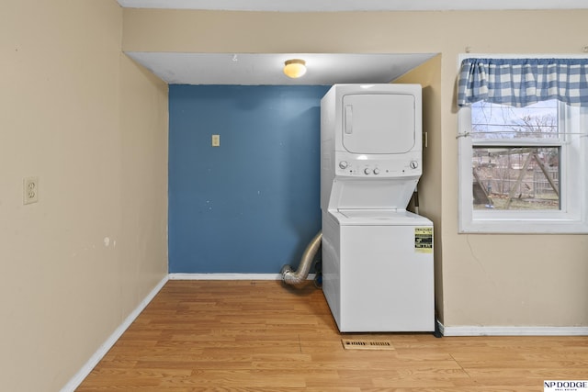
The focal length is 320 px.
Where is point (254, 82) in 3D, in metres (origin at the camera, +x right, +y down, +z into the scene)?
(-0.37, -1.06, 2.98)

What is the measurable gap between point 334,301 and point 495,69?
1.90m

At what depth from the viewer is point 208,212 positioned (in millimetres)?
3174

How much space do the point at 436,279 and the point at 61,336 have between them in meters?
2.22

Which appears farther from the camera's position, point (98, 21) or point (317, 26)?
point (317, 26)

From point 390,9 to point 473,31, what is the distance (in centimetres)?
57

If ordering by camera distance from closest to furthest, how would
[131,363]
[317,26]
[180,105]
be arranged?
1. [131,363]
2. [317,26]
3. [180,105]

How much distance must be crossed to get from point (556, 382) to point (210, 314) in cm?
215

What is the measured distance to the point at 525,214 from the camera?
2.29 m

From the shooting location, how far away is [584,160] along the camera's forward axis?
2.16m

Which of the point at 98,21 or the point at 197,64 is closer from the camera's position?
the point at 98,21

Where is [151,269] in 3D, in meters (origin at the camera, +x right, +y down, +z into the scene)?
(-1.22, 0.63, 2.75)

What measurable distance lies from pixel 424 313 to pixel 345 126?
138 cm

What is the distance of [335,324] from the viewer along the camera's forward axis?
2.29 meters

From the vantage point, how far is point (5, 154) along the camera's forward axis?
3.99ft

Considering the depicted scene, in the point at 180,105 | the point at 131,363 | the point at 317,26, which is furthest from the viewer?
the point at 180,105

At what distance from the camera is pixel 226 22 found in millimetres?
2162

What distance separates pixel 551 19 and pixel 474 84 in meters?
0.69

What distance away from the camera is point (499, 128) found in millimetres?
2254

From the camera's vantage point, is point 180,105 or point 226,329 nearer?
point 226,329

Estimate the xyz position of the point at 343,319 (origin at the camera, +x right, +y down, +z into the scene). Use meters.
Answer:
(0.33, 0.82, 2.13)

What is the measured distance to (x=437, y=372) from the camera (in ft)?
5.81

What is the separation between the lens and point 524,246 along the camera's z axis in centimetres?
216
